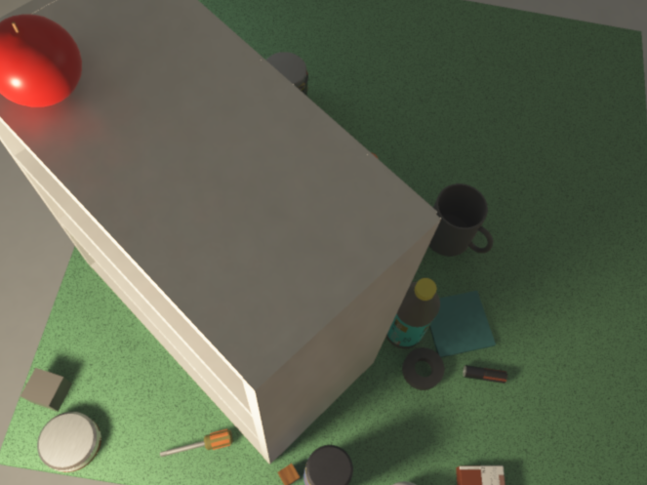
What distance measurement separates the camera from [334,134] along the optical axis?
2.097ft

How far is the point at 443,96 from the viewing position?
132.8 cm

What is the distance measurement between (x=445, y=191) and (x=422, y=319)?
0.262 metres

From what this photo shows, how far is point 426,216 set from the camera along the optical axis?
60.5 cm

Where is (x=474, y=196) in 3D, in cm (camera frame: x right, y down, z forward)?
(26.5, -8.0, 112.0)

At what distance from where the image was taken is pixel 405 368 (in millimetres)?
1061

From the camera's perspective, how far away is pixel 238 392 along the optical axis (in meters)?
0.696

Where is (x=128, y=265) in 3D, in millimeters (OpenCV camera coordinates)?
(-224, 27, 752)

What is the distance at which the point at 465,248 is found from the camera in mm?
1158

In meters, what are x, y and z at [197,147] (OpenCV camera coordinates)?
(-0.120, -0.091, 0.624)

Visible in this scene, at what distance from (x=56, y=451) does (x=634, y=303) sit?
997mm

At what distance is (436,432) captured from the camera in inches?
40.85

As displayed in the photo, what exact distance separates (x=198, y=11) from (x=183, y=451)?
64.7 cm

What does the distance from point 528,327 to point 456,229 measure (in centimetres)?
22.4

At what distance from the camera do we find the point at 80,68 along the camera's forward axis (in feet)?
2.014

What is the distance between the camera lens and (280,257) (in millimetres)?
580

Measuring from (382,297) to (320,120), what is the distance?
0.628 ft

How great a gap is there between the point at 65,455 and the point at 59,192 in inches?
16.45
